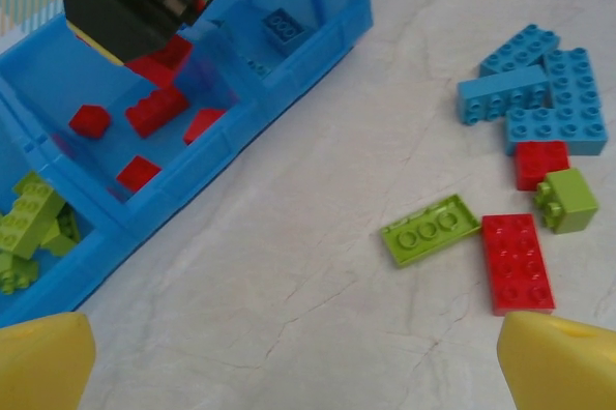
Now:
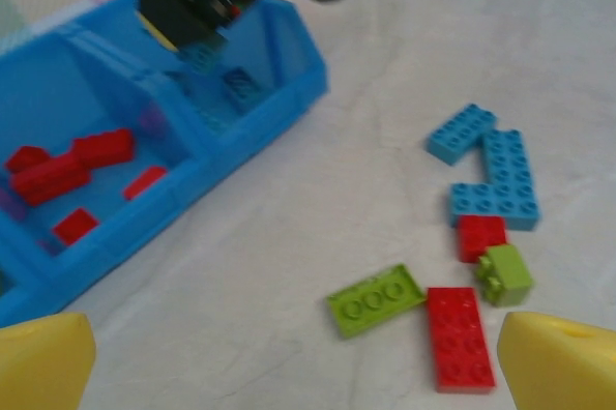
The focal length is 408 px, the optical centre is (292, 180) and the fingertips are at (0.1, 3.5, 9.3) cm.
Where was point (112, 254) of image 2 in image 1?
[174, 198]
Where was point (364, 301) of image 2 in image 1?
[418, 231]
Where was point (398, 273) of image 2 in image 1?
[451, 204]
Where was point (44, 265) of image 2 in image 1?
[115, 211]
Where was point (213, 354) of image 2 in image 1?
[274, 286]
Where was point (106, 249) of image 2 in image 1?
[168, 194]
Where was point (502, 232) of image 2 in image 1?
[564, 157]
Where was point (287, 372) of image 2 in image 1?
[345, 300]
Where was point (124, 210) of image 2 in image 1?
[181, 156]
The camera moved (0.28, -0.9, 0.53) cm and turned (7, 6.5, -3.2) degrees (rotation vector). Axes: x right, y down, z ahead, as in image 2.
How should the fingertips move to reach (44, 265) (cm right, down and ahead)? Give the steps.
Same point in image 1: (115, 211)
Lens distortion: small, but the shift is too small to rely on once the turn is undone
Depth ≈ 28.3 cm
Right of the camera ≈ -17.4 cm
Down from the camera ≈ 6.0 cm
Offset = (right, down, depth) - fingertips = (-17.4, 6.0, 28.3) - (0.1, 3.5, 9.3) = (-17.5, 2.5, 19.0) cm
Is that point where the fingertips would close? no
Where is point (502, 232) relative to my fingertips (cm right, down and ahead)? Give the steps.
Same point in image 1: (564, 157)
Lens distortion: small, but the shift is too small to rely on once the turn is undone
Depth ≈ 29.9 cm
Right of the camera ≈ 15.6 cm
Down from the camera ≈ 3.8 cm
Offset = (right, down, depth) - fingertips = (15.6, 3.8, 29.9) - (0.1, 3.5, 9.3) = (15.5, 0.3, 20.6) cm
Is that point where the fingertips would close? no
